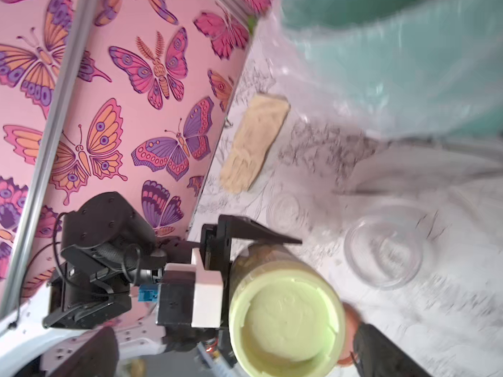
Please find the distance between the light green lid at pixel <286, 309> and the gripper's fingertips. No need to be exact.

8 cm

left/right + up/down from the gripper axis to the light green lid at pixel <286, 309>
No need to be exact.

right 3 cm, down 4 cm

